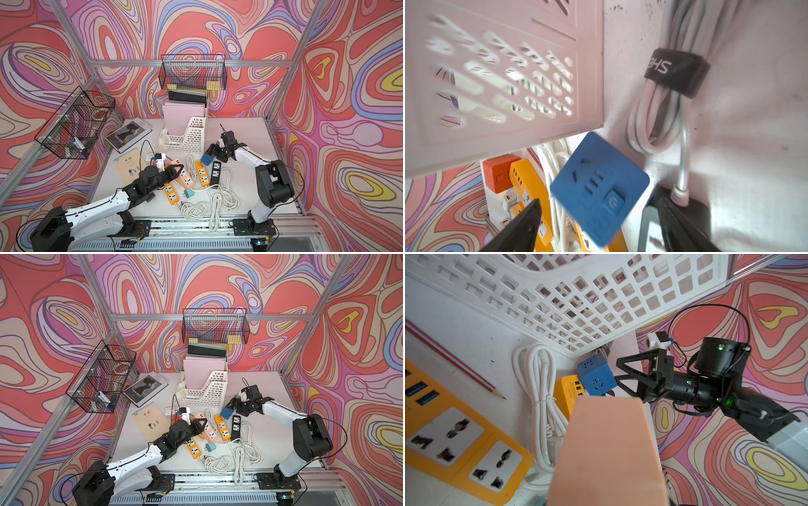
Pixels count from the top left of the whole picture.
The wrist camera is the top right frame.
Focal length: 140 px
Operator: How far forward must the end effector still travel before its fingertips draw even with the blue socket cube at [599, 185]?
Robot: Looks like 2.7 cm.
